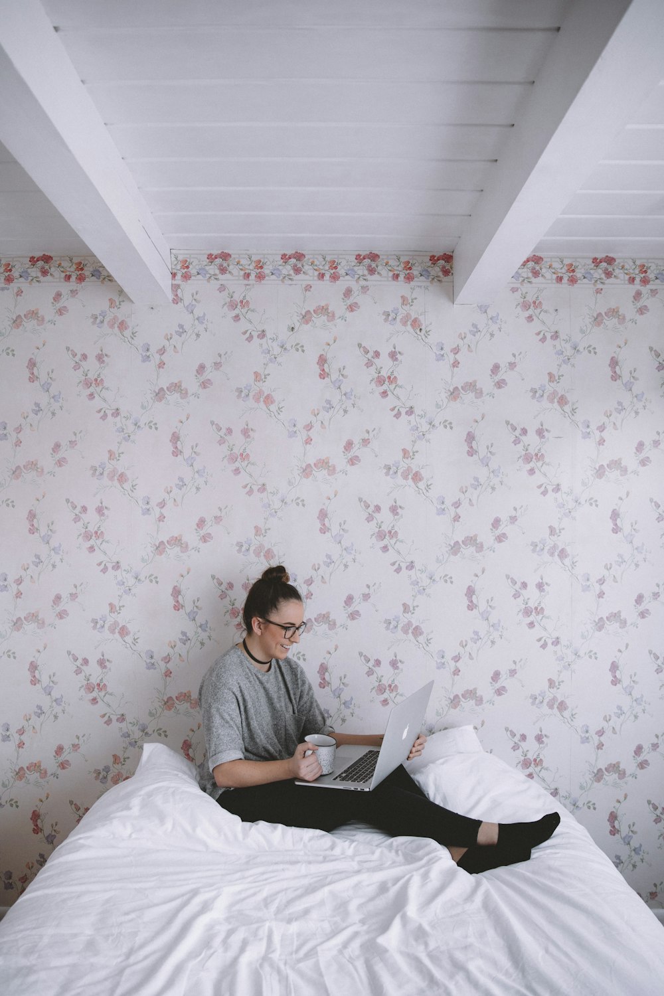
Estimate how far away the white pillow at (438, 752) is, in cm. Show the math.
Edges: (404, 765), (479, 739)
Actual size ~ 27.3 cm
Size in pixels = sqrt((479 - 404)**2 + (765 - 739)**2) = 79 px
Focal length ~ 670 px
Distance = focal length * actual size / size in pixels = 670 * 27.3 / 79 = 231.5 cm
